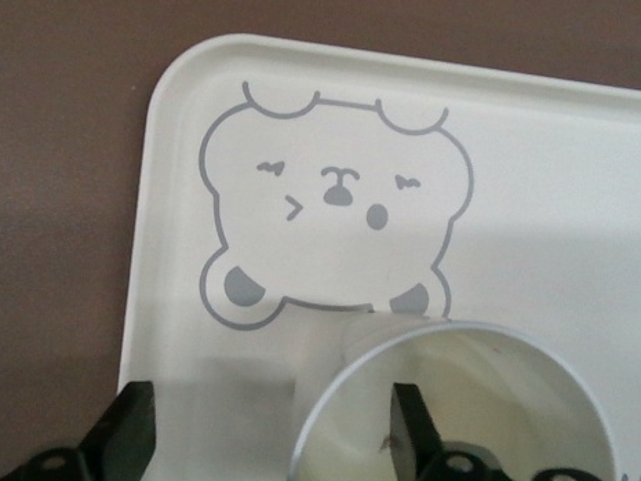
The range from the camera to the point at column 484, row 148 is 0.21 m.
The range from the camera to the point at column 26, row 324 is 0.19 m.
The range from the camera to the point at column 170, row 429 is 0.19 m.
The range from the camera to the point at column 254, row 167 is 0.19 m.
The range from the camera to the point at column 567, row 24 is 0.22 m.
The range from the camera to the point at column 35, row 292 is 0.19 m.
